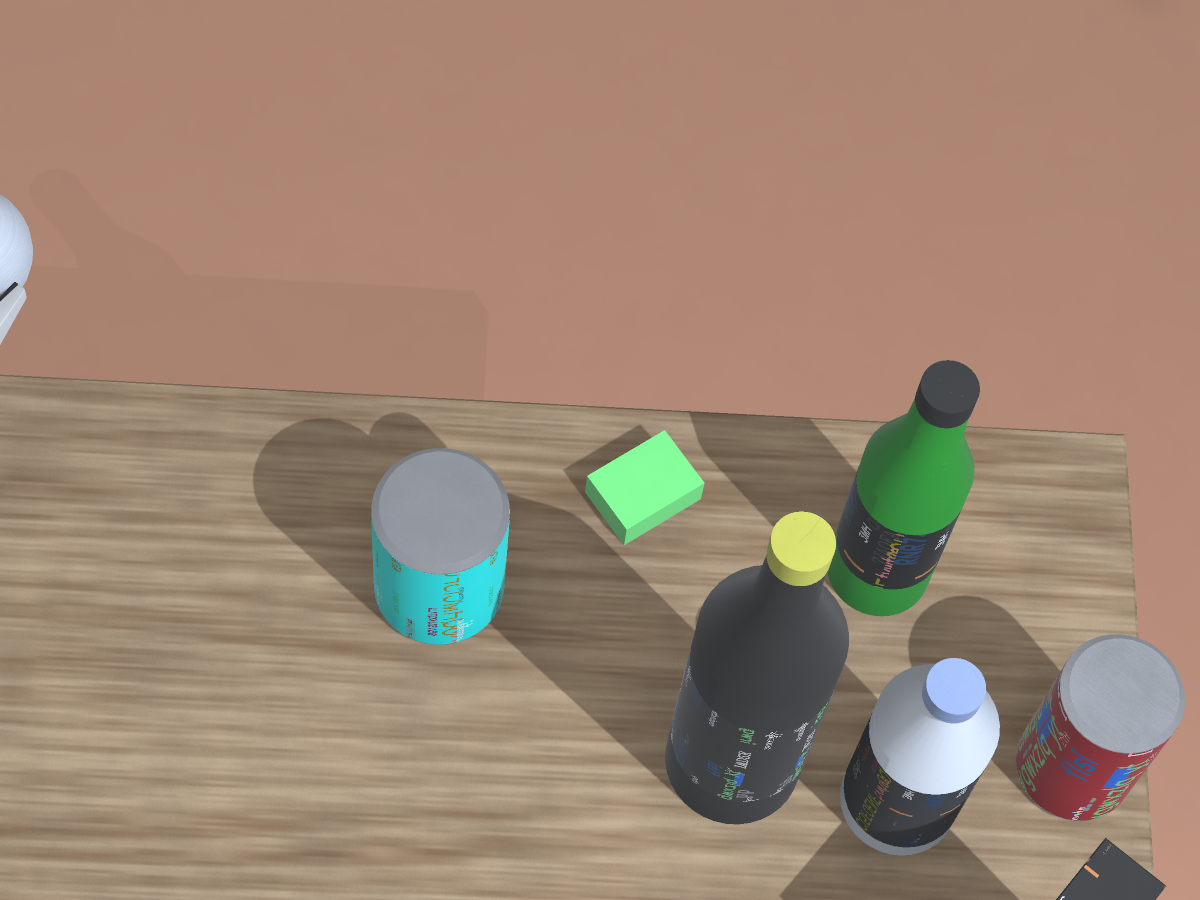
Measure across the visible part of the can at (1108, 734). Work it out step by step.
True size ≈ 6.4 cm
Edge pixels: (1049, 690), (1148, 764)
Size in the image = sqrt((1148 - 1049)^2 + (764 - 690)^2) = 124 px
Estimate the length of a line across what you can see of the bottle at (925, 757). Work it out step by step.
True size ≈ 6.3 cm
Edge pixels: (865, 727), (976, 782)
Size in the image = sqrt((976 - 865)^2 + (782 - 727)^2) = 124 px
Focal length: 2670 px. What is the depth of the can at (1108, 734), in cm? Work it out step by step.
Depth = focal length * true size / size in the image = 2670 * 6.4 / 124 = 137.8 cm
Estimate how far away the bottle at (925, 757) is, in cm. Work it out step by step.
Depth = focal length * true size / size in the image = 2670 * 6.3 / 124 = 135.7 cm
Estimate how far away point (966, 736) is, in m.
1.344
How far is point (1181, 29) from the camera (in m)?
2.881
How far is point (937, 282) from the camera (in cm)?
272.5
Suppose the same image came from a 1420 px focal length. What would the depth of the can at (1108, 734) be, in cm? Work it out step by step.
Depth = focal length * true size / size in the image = 1420 * 6.4 / 124 = 73.3 cm
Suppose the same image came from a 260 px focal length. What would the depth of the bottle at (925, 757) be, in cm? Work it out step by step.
Depth = focal length * true size / size in the image = 260 * 6.3 / 124 = 13.2 cm
